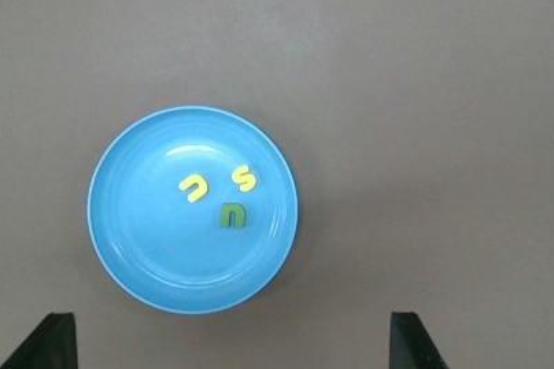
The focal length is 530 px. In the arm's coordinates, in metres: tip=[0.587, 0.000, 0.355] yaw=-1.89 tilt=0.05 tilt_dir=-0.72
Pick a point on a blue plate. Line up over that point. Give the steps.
Blue plate: at (192, 198)
Spot straight below the gripper: (252, 170)
Offset right in the picture ~ -0.059 m
Offset up in the picture ~ -0.026 m
Picture right, in the arm's axes = (cos(yaw), sin(yaw)) = (cos(-1.89), sin(-1.89)) = (-0.314, -0.949)
Picture up, in the arm's axes = (-sin(yaw), cos(yaw)) = (0.949, -0.314)
Move = offset right * picture right + offset up * picture up = -0.059 * (-0.314, -0.949) + (-0.026) * (0.949, -0.314) = (-0.006, 0.064) m
Goal = tip + move = (0.587, 0.000) + (-0.006, 0.064) = (0.581, 0.064) m
Length of the move = sqrt((-0.006)**2 + 0.064**2) = 0.064 m
Lined up before moving (within 0.02 m)? 0.064 >= 0.02, so no
